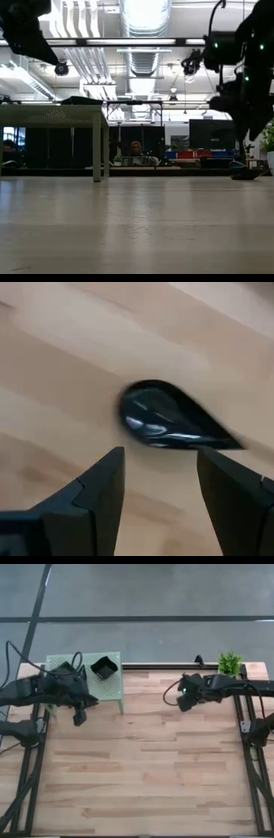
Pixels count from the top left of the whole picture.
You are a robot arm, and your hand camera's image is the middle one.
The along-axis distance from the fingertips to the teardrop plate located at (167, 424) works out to 6.9 centimetres.
